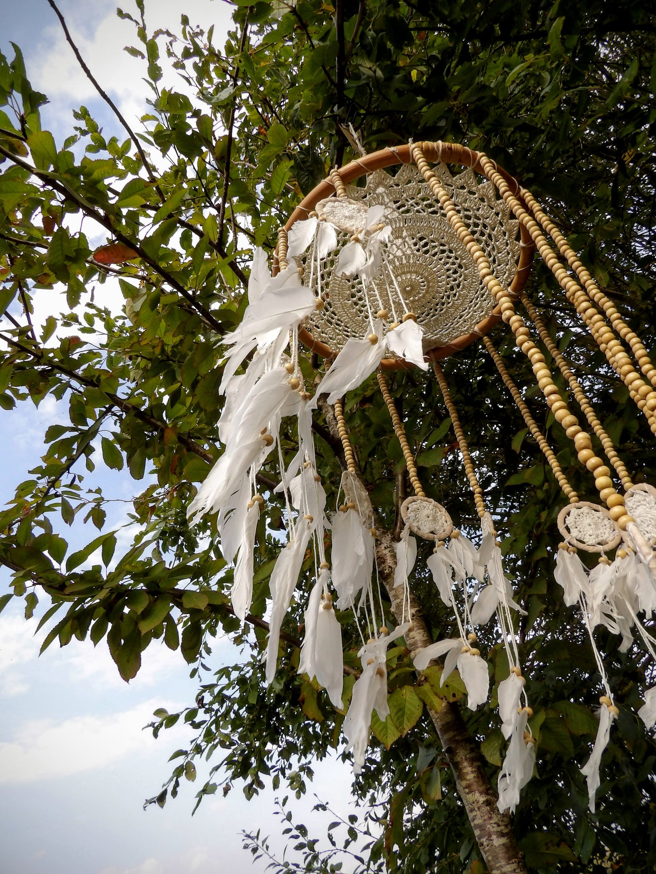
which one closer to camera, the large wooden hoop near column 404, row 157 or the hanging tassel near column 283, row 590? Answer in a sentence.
Comparing the large wooden hoop near column 404, row 157 with the hanging tassel near column 283, row 590, the nearer to the camera is the hanging tassel.
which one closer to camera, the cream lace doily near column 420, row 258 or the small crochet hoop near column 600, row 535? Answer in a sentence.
Comparing the cream lace doily near column 420, row 258 with the small crochet hoop near column 600, row 535, the nearer to the camera is the small crochet hoop.
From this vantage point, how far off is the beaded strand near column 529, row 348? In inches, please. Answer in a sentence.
Relative to the camera, the beaded strand near column 529, row 348 sits at a depth of 25.8 in.
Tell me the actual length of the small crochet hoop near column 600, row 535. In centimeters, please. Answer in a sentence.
At full length, the small crochet hoop near column 600, row 535 measures close to 7.4 cm.
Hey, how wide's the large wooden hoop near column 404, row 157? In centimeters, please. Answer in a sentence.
The width of the large wooden hoop near column 404, row 157 is 34.5 cm.
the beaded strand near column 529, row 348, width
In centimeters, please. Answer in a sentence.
The beaded strand near column 529, row 348 is approximately 1.1 cm in width.
